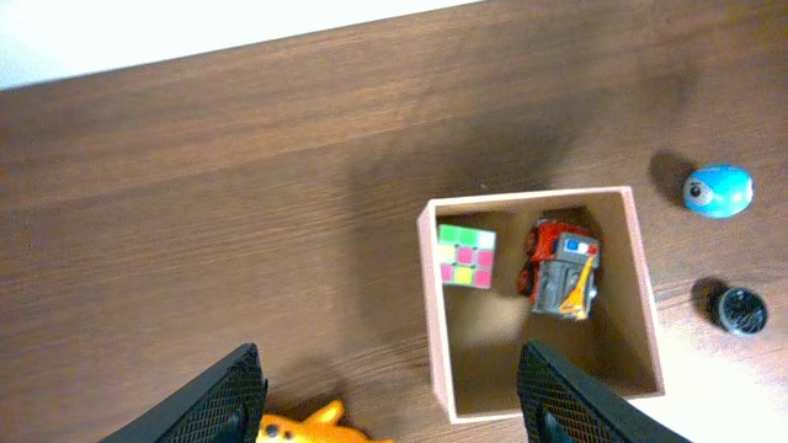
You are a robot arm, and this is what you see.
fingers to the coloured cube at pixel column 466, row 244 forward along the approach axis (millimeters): 271
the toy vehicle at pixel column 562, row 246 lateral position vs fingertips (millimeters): right by 160
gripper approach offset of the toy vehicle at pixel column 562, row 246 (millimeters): 265
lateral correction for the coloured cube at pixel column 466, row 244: right
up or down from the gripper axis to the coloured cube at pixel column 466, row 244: down
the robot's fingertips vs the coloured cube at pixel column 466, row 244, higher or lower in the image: lower
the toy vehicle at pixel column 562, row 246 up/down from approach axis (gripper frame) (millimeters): down by 118
